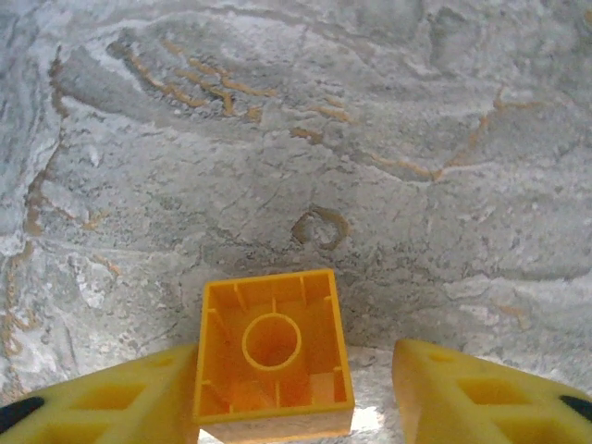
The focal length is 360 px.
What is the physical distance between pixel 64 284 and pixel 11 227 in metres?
0.020

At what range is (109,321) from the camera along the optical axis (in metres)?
0.099

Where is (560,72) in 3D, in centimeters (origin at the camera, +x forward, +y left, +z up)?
(8.9, -6.6, 3.7)

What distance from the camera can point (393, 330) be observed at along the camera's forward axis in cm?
9.9

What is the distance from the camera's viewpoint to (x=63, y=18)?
0.287 feet

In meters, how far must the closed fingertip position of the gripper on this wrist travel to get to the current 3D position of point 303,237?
0.032

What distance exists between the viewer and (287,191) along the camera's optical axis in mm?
94

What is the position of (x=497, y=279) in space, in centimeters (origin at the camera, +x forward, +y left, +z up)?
(9.7, -5.4, -1.5)

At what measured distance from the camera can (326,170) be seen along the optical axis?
0.093 metres

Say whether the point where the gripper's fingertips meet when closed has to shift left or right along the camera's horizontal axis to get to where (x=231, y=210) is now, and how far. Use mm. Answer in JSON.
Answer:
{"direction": "left", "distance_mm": 18}

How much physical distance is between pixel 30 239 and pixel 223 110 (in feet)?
0.204

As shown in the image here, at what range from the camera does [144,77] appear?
9.0 centimetres

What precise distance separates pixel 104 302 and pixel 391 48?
0.100 m

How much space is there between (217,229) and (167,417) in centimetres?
4.5

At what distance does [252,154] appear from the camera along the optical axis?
0.092m

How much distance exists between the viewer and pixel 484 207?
0.309 ft

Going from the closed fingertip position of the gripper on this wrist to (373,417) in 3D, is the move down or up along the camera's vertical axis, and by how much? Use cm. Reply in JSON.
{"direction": "down", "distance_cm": 2.1}

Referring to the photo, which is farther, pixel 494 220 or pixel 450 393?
pixel 494 220

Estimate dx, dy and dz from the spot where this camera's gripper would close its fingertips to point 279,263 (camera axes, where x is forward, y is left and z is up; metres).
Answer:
(0.003, 0.006, 0.025)

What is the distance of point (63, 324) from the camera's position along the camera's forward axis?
9.9 centimetres

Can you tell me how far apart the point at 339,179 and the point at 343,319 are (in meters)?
0.038

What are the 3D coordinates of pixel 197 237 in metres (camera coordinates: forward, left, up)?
(0.095, 0.026, -0.004)

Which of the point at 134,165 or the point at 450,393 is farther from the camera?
the point at 134,165

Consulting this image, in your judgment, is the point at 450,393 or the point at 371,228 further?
the point at 371,228

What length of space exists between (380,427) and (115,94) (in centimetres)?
11.6
